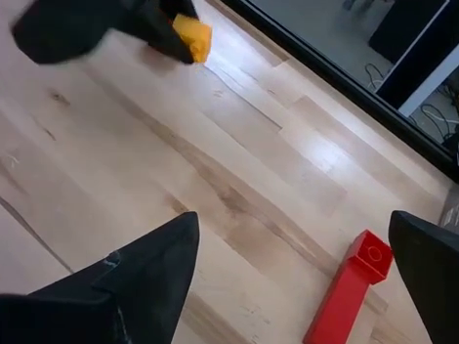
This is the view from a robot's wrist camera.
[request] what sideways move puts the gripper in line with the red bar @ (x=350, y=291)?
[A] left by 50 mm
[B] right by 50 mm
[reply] B
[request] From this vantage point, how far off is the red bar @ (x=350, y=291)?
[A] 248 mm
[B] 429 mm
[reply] A
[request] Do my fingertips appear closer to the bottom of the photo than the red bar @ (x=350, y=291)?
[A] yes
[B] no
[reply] B
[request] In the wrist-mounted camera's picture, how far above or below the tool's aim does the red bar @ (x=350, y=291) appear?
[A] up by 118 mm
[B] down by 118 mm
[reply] B
